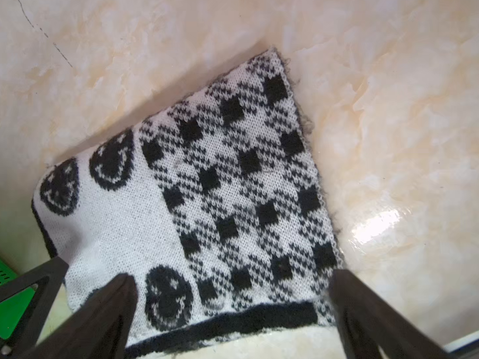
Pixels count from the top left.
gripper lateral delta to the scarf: Left 40 mm
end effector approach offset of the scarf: 111 mm
